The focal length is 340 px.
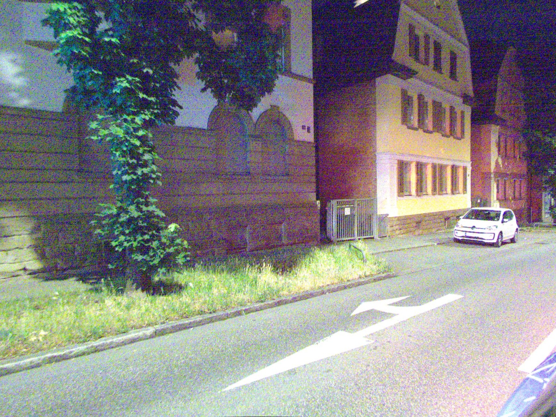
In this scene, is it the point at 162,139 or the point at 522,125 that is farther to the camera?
the point at 522,125

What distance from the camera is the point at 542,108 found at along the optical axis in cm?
2366

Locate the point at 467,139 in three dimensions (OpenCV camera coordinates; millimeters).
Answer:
(10972, -3867, 20533)

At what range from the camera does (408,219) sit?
1583 cm

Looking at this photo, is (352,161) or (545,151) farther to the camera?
(545,151)

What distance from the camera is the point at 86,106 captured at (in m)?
4.69

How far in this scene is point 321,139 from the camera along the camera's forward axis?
57.2 feet

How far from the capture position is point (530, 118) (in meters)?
26.9

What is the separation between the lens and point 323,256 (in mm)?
7900

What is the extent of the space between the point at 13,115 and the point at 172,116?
11.0 feet

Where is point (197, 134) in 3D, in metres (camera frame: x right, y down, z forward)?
(-2.00, -1.77, 8.49)

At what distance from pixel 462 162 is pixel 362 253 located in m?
14.8

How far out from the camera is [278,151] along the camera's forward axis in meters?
10.6

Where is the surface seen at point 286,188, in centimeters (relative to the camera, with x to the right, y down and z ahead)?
(27, -61, 1065)

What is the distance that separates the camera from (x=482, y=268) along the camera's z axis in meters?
8.74

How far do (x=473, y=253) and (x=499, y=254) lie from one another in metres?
0.70

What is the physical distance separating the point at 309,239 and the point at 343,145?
6823 mm

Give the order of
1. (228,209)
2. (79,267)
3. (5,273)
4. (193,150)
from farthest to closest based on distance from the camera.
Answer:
(228,209), (193,150), (79,267), (5,273)

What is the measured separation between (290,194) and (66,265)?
6.35 metres

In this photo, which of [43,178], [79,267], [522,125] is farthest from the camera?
[522,125]

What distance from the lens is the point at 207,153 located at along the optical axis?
8694 mm

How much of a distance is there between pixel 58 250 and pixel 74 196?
106 centimetres
